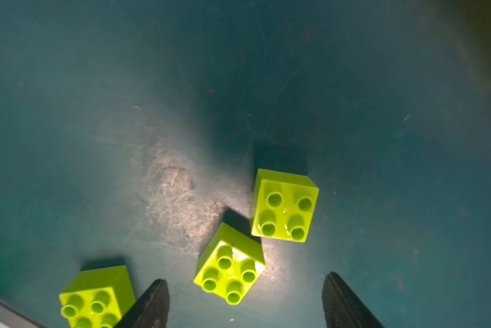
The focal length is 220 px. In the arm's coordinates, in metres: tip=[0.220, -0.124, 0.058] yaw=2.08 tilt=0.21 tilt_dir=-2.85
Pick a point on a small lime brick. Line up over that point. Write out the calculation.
Small lime brick: pixel (231, 264)
Going straight down, the gripper lands at: (236, 217)
Offset right in the picture ≈ -0.004 m
Offset up in the picture ≈ -0.015 m
Picture right, in the arm's axes = (cos(yaw), sin(yaw)) = (cos(2.08), sin(2.08)) = (-0.487, 0.873)
Picture up, in the arm's axes = (-sin(yaw), cos(yaw)) = (-0.873, -0.487)
Move = offset right * picture right + offset up * picture up = -0.004 * (-0.487, 0.873) + (-0.015) * (-0.873, -0.487) = (0.015, 0.004) m
Target = tip + move = (0.220, -0.124) + (0.015, 0.004) = (0.235, -0.120) m
Length of the move = sqrt(0.015^2 + 0.004^2) = 0.016 m
Already lined up (within 0.02 m)? 0.016 < 0.02, so yes
